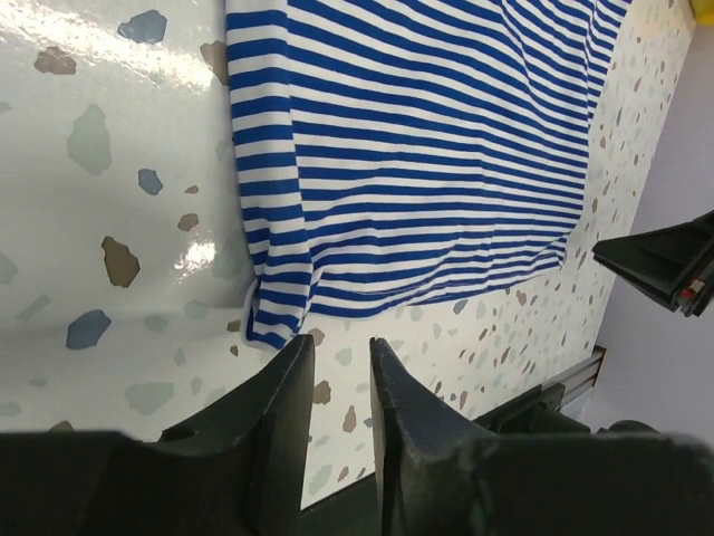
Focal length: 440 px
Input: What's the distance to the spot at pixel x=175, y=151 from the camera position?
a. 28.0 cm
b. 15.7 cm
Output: b
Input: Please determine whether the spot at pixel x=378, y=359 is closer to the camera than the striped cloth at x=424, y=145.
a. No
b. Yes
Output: b
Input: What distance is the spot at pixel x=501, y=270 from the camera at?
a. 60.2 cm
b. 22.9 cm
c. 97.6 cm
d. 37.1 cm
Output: d
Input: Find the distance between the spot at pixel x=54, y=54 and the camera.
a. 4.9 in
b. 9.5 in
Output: a
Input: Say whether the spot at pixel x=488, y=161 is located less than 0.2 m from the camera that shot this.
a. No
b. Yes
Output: a
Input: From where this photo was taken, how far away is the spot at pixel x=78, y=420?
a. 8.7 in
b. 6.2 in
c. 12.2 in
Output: b
